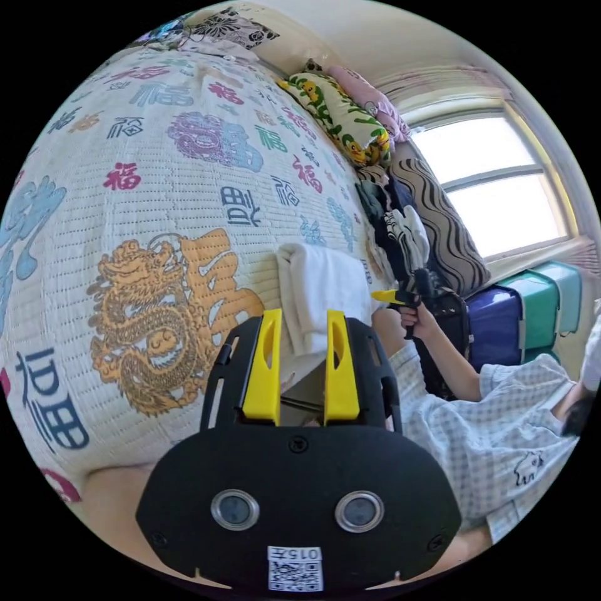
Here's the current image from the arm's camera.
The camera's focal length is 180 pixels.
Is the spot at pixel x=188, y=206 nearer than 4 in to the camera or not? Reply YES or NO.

NO

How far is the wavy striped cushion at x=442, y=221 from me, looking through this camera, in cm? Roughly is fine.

85 cm

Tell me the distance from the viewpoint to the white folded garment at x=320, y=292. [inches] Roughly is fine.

10 in

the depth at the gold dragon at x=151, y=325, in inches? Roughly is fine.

5 in

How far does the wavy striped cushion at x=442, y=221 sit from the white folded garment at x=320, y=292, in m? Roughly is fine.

1.19 m

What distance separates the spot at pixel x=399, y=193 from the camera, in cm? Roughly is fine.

72 cm

